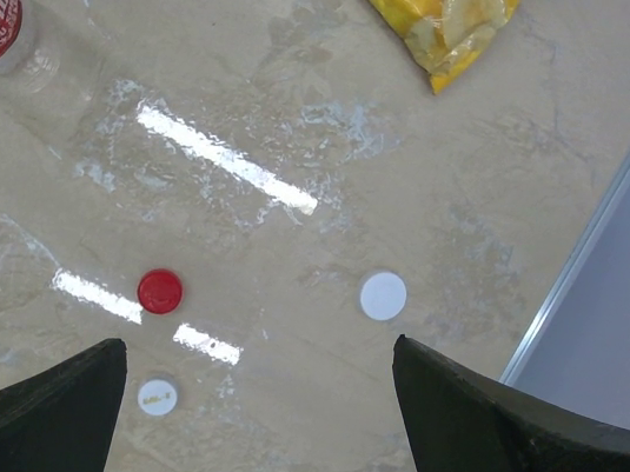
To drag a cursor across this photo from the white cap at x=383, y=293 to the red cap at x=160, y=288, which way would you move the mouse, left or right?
Left.
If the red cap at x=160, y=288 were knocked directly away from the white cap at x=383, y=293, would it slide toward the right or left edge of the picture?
Left.
